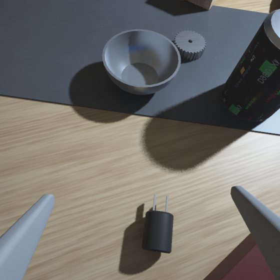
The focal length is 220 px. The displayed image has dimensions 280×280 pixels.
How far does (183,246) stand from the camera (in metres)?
0.221

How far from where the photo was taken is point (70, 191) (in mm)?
237

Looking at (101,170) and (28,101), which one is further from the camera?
(28,101)

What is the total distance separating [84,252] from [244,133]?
232 mm

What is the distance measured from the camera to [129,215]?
23.1 centimetres

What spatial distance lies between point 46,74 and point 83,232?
0.691 feet

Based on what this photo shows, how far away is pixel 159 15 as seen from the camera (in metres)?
0.372

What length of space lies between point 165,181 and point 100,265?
10.5 cm

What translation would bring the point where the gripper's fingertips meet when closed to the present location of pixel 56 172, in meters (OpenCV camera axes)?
(-0.093, 0.009, 0.135)

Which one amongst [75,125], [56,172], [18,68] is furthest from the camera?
[18,68]

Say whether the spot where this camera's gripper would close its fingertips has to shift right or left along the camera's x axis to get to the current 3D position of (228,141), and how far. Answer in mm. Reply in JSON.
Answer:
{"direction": "right", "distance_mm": 110}

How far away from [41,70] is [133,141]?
163 mm

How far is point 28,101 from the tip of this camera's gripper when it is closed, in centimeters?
23.7

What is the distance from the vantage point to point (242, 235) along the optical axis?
230 millimetres

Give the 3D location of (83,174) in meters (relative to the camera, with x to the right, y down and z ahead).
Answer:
(-0.063, 0.038, 0.246)

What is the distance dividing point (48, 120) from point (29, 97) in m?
0.042

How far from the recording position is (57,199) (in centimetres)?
23.3

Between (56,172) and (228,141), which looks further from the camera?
(228,141)

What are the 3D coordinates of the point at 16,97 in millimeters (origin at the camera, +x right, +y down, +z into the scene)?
(-158, -54, 284)

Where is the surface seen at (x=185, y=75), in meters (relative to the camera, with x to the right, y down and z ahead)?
(0.065, -0.092, 0.317)

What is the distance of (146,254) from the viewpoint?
0.216 meters

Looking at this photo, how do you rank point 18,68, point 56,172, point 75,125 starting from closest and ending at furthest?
point 56,172 → point 75,125 → point 18,68

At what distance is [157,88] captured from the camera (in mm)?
259

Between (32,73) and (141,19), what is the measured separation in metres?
0.195

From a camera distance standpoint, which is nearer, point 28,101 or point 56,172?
point 56,172

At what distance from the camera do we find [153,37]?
29.7 centimetres
